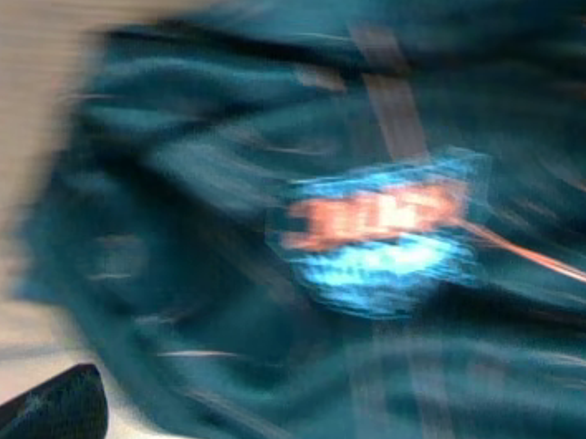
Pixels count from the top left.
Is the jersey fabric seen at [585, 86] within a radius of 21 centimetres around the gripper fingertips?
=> yes
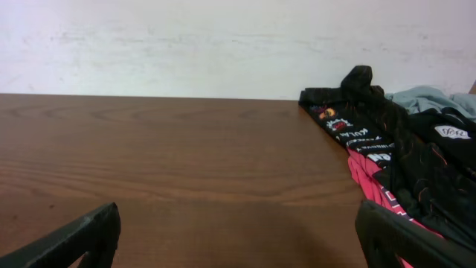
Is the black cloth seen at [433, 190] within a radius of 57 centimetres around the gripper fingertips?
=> yes
